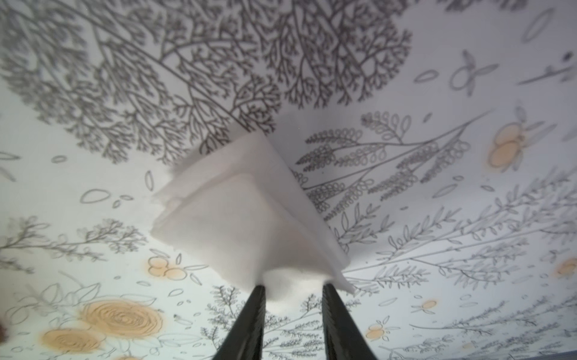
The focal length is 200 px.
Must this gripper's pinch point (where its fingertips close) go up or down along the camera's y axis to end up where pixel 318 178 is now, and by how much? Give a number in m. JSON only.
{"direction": "up", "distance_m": 0.052}

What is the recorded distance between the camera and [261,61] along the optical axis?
0.176ft

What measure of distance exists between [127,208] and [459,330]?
0.723 feet

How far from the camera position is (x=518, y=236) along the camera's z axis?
3.87 inches

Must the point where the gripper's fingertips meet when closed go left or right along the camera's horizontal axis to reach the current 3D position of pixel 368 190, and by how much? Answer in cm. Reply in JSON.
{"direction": "right", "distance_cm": 2.9}

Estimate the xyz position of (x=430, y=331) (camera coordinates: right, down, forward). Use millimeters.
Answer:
(101, 101, 147)

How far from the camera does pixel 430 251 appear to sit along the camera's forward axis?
99 mm

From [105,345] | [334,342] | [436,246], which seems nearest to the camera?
[334,342]

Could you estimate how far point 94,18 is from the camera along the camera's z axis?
0.154 feet

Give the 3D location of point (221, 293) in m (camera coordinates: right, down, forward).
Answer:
(-0.037, 0.054, 0.105)

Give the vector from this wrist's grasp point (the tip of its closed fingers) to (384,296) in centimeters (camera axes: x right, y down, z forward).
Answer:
(5.4, 1.2, 2.3)

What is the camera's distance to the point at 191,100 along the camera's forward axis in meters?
0.057

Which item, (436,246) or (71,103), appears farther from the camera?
(436,246)

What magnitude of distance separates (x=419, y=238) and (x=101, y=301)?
0.519 ft

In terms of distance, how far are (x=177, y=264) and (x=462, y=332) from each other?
204 millimetres

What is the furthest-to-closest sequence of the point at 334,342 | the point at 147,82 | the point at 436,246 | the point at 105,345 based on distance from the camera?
1. the point at 105,345
2. the point at 436,246
3. the point at 334,342
4. the point at 147,82

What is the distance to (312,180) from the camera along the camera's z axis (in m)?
0.074

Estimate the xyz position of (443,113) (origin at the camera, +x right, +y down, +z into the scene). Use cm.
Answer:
(4.8, -2.0, 6.4)

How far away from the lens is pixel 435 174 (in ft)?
0.250

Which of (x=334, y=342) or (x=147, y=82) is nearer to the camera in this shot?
(x=147, y=82)

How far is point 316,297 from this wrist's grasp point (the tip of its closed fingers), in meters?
0.024

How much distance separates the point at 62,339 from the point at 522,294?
0.916 ft

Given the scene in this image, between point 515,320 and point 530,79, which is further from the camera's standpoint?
point 515,320

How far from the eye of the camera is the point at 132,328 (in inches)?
4.59

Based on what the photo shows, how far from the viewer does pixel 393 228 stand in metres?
0.089

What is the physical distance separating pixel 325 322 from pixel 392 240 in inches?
1.80

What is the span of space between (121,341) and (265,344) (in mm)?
88
